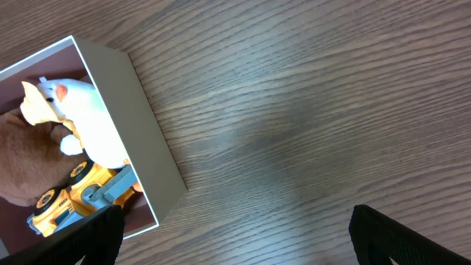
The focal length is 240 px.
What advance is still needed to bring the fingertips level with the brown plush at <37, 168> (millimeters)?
140 mm or so.
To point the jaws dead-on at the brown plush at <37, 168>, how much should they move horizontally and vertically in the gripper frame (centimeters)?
You'd move 21.1 cm left and 6.9 cm down.
